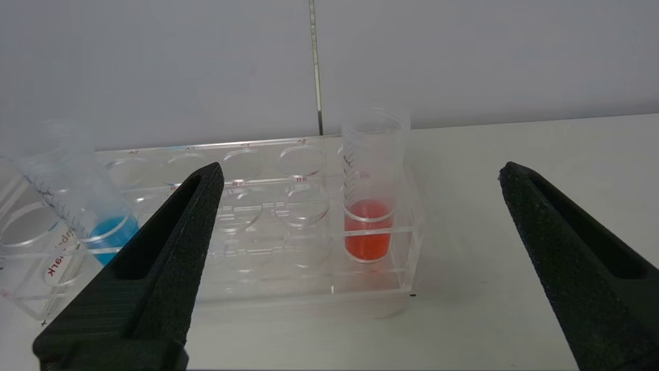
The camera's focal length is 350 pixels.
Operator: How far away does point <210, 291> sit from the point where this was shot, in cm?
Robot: That's 25.2 centimetres.
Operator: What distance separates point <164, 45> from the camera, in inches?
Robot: About 11.5 inches.
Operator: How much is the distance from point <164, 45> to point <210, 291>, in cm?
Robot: About 20.4 centimetres, straight-line.
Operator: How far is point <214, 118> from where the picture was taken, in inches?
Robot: I'd estimate 13.7 inches.
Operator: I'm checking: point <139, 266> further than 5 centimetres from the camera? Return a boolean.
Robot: True
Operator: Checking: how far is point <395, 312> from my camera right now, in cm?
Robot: Roughly 23.5 centimetres from the viewpoint.
